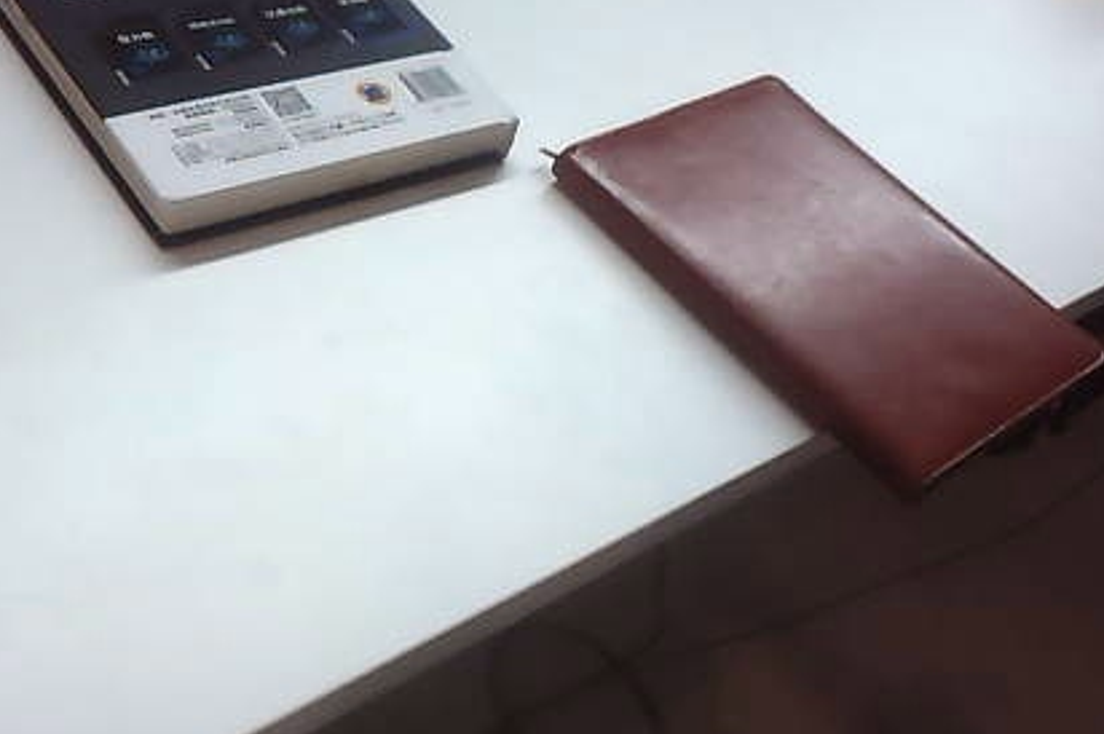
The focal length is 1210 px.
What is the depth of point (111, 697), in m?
0.361
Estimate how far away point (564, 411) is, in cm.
47.7
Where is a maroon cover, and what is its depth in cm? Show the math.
Position in the image: (899, 338)
Edges: (639, 121), (1006, 425)
Size in the image = sqrt((1006 - 639)**2 + (425 - 121)**2) = 477 px
Real size ~ 21.5 cm
Depth = focal length * real size / size in the image = 1210 * 21.5 / 477 = 54.5 cm
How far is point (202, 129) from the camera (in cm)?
49.2
